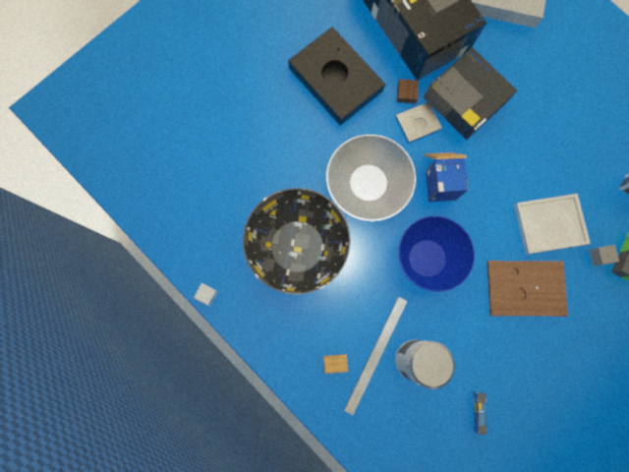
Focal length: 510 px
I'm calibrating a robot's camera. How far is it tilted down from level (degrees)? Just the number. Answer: 80
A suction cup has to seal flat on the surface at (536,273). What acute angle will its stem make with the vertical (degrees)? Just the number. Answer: 0
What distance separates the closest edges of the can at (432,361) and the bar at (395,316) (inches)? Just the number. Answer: 0.8
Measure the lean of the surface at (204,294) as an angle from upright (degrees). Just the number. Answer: 90
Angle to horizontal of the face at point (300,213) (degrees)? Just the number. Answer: 47
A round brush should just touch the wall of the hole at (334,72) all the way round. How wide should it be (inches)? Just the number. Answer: 1.9
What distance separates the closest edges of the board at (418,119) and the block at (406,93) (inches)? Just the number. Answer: 0.4
